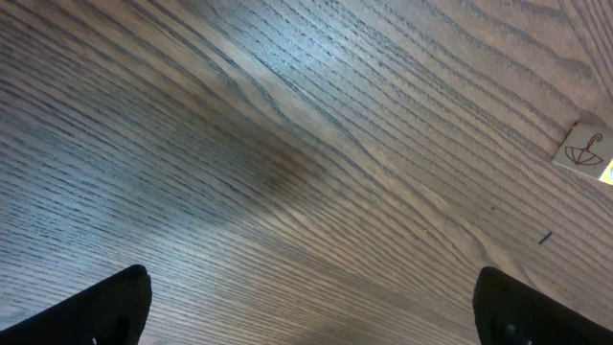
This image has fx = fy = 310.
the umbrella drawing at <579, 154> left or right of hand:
right
